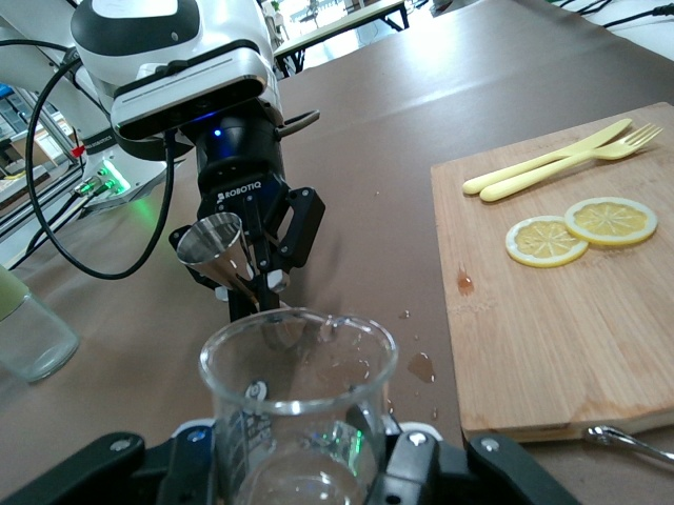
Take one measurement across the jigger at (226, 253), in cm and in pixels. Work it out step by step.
True size ≈ 4.3 cm
Edges: (213, 279), (241, 226)
Apparent size = √((241 - 213)² + (279 - 226)²) = 60 px
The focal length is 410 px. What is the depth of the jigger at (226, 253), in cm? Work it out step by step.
Distance = focal length × true size / apparent size = 410 × 4.3 / 60 = 29.4 cm
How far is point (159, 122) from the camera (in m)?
0.312
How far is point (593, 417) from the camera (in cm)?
20.3
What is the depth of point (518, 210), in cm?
35.5
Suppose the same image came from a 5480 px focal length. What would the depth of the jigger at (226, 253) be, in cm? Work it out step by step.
Distance = focal length × true size / apparent size = 5480 × 4.3 / 60 = 392.7 cm
